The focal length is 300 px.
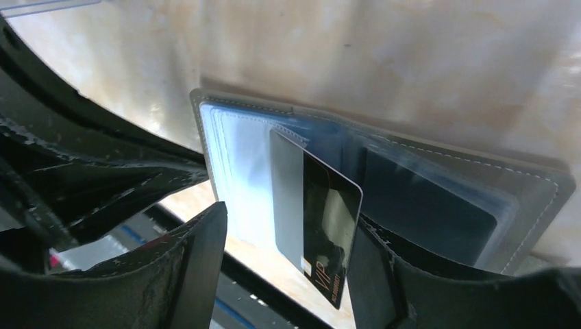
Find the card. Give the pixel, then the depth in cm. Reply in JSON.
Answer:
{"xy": [330, 219], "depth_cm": 12.3}

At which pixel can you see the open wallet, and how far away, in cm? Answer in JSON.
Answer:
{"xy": [530, 179], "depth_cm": 10.0}

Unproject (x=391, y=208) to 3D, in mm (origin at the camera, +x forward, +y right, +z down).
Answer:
(131, 44, 18)

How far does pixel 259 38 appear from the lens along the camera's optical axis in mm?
126

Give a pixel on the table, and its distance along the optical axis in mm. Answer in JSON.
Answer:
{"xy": [411, 55], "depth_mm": 99}

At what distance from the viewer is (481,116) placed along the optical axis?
0.321 ft

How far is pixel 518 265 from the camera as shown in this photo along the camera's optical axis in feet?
0.390

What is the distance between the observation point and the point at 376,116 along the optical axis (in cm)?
11.8

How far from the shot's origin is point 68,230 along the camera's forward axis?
0.135m

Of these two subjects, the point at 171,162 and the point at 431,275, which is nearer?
the point at 431,275

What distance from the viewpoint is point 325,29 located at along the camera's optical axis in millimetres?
110

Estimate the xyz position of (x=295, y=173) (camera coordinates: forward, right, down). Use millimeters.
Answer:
(132, 2, 3)

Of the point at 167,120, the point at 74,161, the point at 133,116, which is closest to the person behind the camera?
the point at 74,161

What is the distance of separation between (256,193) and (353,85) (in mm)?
79

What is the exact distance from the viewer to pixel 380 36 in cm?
10.1

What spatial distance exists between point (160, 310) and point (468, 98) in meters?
0.109

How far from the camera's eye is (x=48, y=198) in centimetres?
12.0

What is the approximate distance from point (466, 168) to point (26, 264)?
18.3 centimetres

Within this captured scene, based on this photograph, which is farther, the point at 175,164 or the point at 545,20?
the point at 175,164

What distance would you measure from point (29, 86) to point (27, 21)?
183 millimetres
